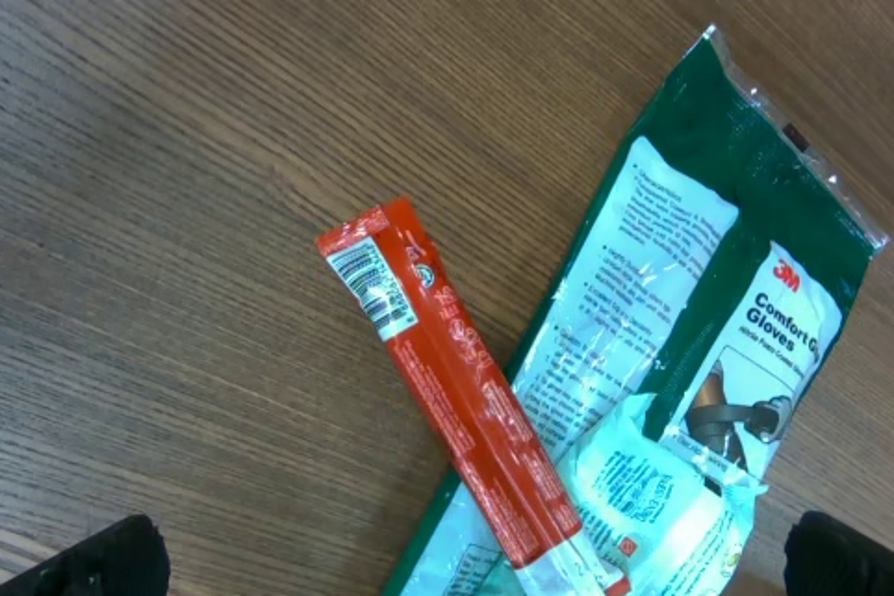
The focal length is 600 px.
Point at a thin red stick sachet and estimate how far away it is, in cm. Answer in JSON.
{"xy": [377, 251], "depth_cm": 19.0}
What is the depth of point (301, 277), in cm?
18.9
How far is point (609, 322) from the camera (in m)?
0.219
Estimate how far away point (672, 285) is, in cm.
22.7
